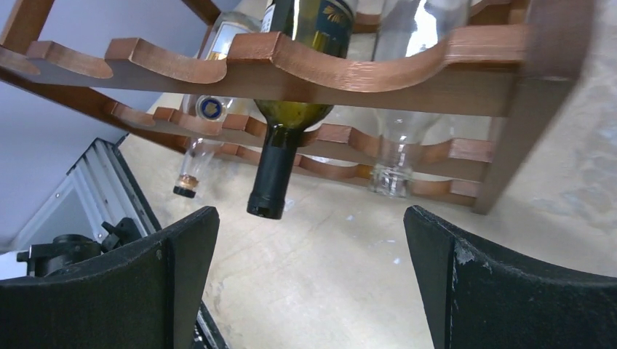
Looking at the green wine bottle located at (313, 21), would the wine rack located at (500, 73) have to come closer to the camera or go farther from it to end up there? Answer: farther
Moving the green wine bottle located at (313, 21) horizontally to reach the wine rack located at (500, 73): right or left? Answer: right
